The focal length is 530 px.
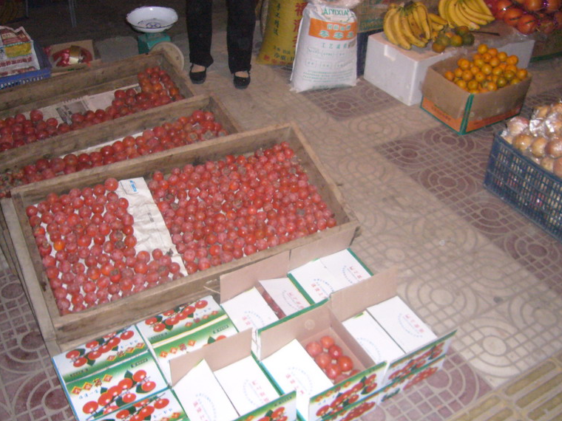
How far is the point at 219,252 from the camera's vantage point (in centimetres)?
248

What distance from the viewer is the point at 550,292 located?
2.84m

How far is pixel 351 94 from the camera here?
4420 mm

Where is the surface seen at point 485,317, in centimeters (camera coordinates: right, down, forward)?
(105, 55, 268)

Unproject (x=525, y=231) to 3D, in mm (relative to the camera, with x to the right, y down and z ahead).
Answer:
(1487, 129, 3209)

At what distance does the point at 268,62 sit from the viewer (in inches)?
184

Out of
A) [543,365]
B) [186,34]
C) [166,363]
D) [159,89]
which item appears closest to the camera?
[166,363]

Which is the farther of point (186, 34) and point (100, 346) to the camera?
point (186, 34)

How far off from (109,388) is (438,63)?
10.7 feet

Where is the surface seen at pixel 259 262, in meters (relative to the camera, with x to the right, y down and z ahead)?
(-0.09, 0.23, 2.34)

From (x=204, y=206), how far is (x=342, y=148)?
141 centimetres

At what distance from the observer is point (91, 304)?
7.45ft

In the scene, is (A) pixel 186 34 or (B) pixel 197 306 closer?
(B) pixel 197 306

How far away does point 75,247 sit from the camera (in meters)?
2.47

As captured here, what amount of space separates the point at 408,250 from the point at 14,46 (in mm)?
2877

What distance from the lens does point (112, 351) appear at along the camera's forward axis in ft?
6.96

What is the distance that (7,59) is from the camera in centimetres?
362

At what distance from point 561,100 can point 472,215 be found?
978 millimetres

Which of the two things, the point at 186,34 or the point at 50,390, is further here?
the point at 186,34

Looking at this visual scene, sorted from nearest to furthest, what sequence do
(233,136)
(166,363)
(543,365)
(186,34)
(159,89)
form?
(166,363)
(543,365)
(233,136)
(159,89)
(186,34)

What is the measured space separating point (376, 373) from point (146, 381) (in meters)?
0.88

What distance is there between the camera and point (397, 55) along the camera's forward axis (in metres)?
4.26

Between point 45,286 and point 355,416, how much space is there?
56.2 inches
